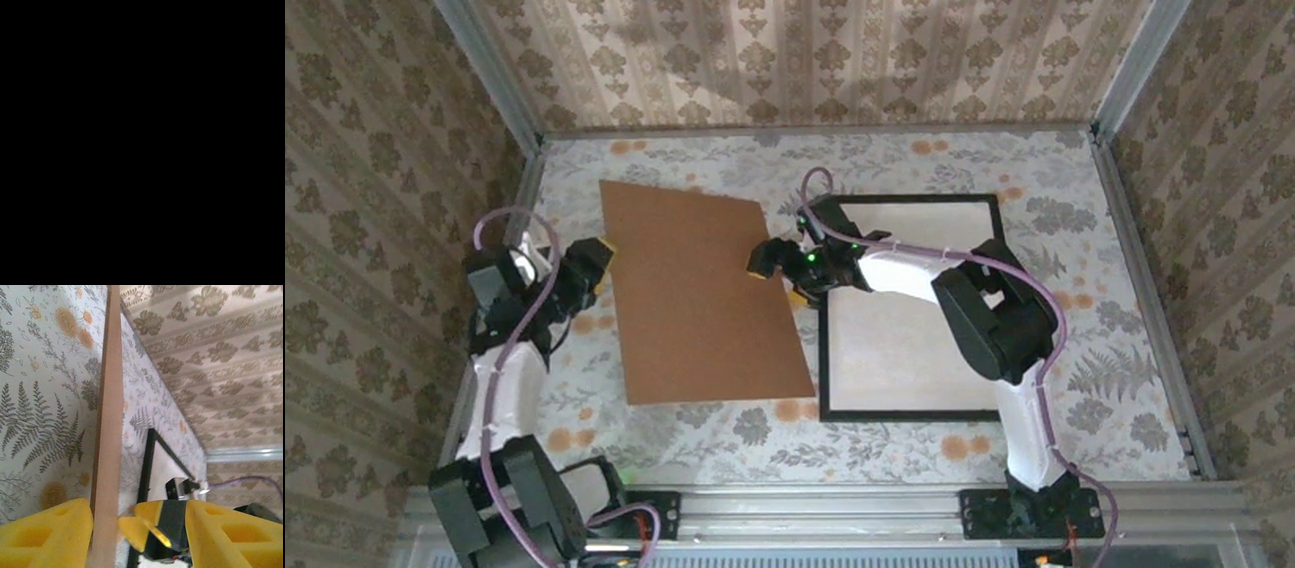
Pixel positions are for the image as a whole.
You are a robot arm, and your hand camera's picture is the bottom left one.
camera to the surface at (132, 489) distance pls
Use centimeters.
Roughly 43.2 cm.

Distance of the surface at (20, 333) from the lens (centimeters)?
Roughly 24.8 cm.

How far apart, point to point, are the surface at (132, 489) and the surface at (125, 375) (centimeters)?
Roughly 22.0 cm.

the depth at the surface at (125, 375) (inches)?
Roughly 17.8 in.

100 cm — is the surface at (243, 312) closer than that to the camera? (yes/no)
Yes.

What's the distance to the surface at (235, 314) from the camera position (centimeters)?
Roughly 48.4 cm.

